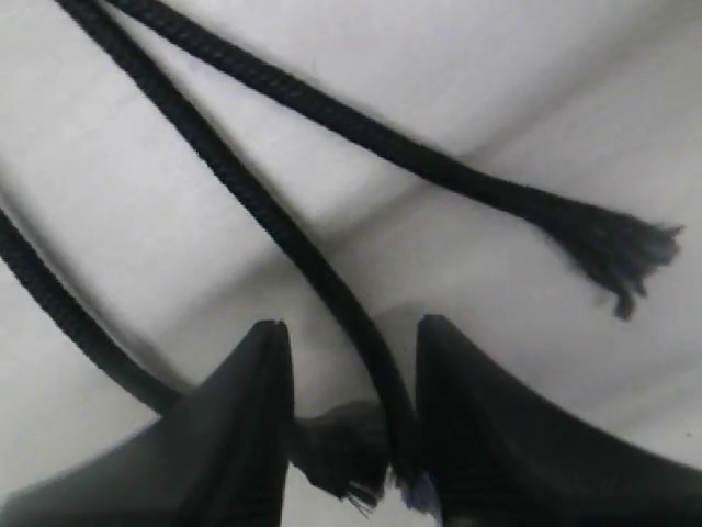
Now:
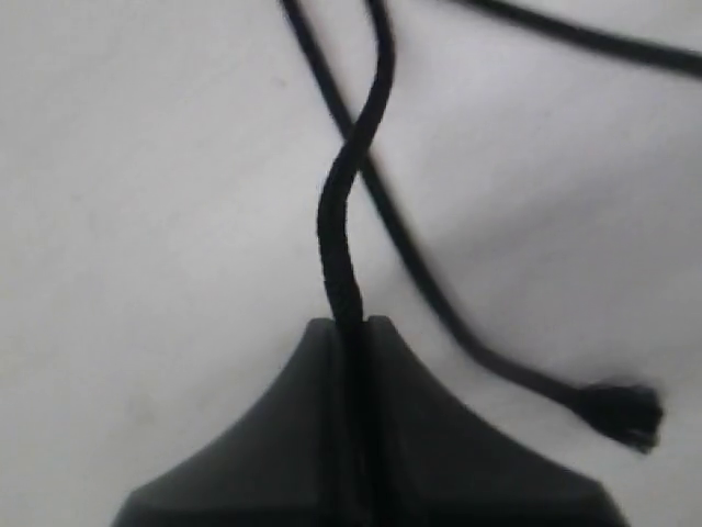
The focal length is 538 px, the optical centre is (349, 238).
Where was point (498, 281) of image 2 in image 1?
[167, 302]
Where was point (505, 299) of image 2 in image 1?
[180, 325]
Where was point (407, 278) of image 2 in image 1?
[44, 308]
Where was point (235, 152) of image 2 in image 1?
out of view
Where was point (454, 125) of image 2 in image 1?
[52, 77]
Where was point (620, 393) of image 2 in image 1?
[336, 430]
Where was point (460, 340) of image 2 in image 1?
[131, 386]
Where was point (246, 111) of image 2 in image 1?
out of view
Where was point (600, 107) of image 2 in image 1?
[251, 42]
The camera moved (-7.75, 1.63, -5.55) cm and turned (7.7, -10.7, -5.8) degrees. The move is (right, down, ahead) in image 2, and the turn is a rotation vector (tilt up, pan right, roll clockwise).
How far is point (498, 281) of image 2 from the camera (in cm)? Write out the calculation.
Same point in image 1: (167, 302)
Lens distortion: small
Without the rotation = (167, 302) rotated by (-7.7, 10.7, 5.8) degrees = (262, 359)
Parallax in x = 262 - 498 = -236 px
Pixels from centre = 262 - 349 = -87 px
Depth = (focal length * move right - pixels from centre * move ahead) / parallax = (538 * (-7.75) - (-87) * (-5.55)) / (-236) = (-4169.5 - 482.85) / (-236) = -4652.35 / (-236) = 19.7 cm
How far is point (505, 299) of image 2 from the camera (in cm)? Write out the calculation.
Same point in image 1: (180, 325)
Lens distortion: small
Without the rotation = (180, 325) rotated by (-7.7, 10.7, 5.8) degrees = (271, 384)
Parallax in x = 271 - 505 = -234 px
Pixels from centre = 271 - 349 = -78 px
Depth = (focal length * move right - pixels from centre * move ahead) / parallax = (538 * (-7.75) - (-78) * (-5.55)) / (-234) = (-4169.5 - 432.9) / (-234) = -4602.4 / (-234) = 19.7 cm
